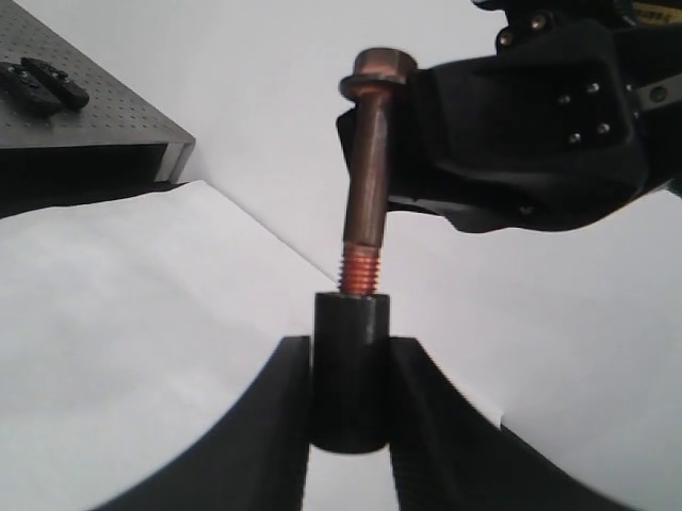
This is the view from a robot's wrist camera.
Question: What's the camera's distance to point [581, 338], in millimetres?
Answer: 689 millimetres.

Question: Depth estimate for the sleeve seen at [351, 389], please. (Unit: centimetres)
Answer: 10.8 centimetres.

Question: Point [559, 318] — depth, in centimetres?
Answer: 69.5 centimetres.

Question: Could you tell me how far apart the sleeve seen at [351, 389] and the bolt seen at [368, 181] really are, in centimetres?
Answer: 4.6 centimetres.

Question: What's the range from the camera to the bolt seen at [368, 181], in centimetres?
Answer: 12.0 centimetres.

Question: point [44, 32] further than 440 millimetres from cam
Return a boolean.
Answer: True

